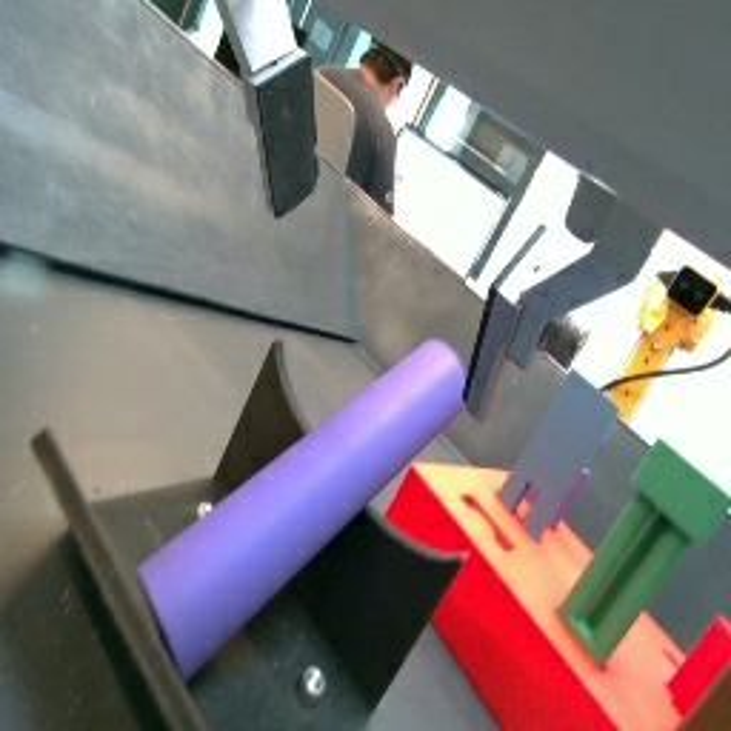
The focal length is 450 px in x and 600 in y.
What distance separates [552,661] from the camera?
0.785 ft

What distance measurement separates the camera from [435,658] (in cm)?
26.0

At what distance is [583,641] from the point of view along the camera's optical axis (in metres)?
0.258

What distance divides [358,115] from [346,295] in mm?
1299

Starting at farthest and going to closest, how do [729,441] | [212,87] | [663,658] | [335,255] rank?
[729,441], [335,255], [212,87], [663,658]

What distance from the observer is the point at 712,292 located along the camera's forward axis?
57.0 centimetres

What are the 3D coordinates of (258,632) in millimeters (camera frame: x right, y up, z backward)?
(-41, -84, -185)

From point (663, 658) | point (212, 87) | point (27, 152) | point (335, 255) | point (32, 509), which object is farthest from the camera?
point (335, 255)

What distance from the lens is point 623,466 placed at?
533mm

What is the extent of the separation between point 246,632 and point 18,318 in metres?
0.185

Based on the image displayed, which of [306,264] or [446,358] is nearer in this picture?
[446,358]

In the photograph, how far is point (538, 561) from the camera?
318 millimetres

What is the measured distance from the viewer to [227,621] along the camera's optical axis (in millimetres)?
143

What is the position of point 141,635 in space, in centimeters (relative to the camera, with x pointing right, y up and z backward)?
(-5.9, -5.5, -12.1)

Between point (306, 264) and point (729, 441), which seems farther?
point (729, 441)

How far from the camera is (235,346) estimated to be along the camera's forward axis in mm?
398

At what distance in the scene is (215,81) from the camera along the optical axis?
18.50 inches

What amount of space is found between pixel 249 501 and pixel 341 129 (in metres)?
1.596

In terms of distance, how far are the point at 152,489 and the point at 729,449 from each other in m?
3.302

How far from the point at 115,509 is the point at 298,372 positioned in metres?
0.271

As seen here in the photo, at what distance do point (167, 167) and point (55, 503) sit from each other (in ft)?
0.918

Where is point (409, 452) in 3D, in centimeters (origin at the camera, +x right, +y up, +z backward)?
(2.3, -2.9, -19.5)

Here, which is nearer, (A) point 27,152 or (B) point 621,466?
(A) point 27,152
